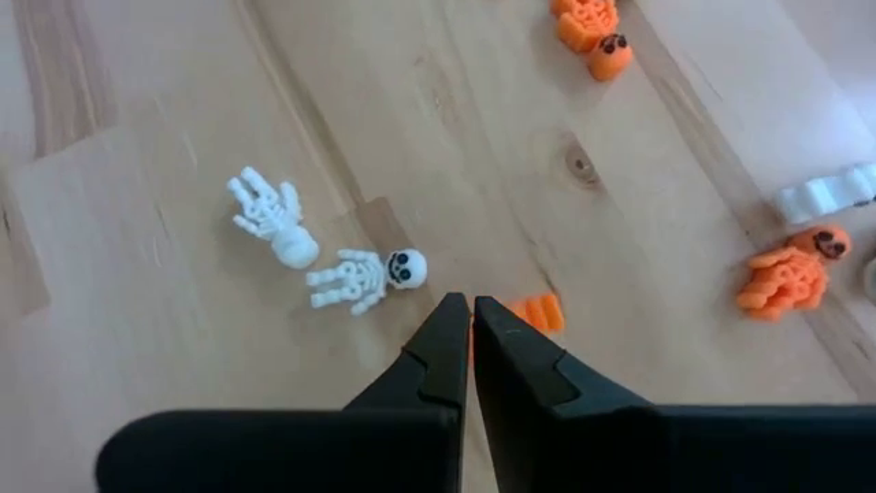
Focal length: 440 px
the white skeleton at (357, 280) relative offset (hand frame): left by 3.3 centimeters, then up by 0.0 centimeters, then forward by 2.2 centimeters
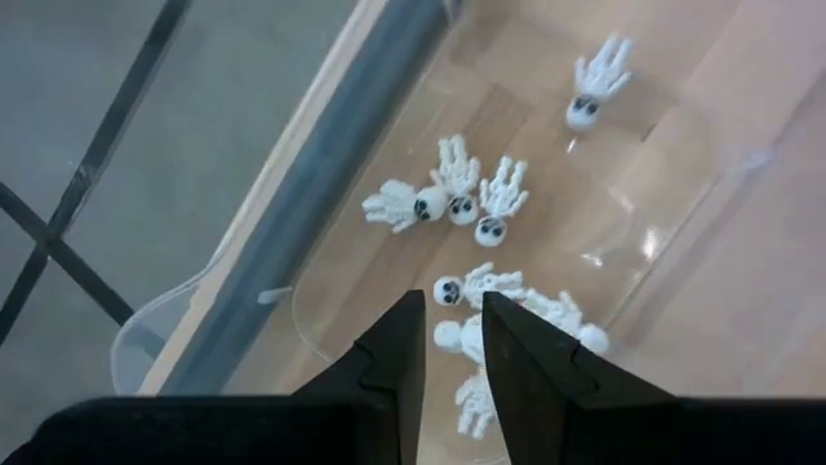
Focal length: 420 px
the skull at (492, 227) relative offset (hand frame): right by 1.9 centimeters, then up by 0.4 centimeters, then forward by 5.6 centimeters
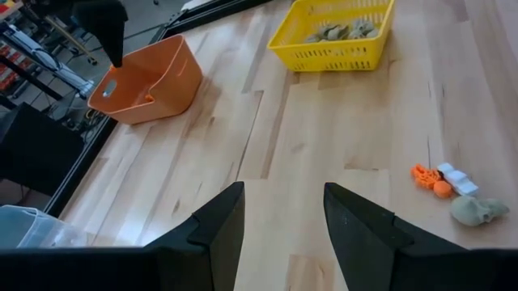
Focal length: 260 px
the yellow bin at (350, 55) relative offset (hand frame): right by 9.8 centimeters, then up by 5.3 centimeters, then forward by 24.3 centimeters
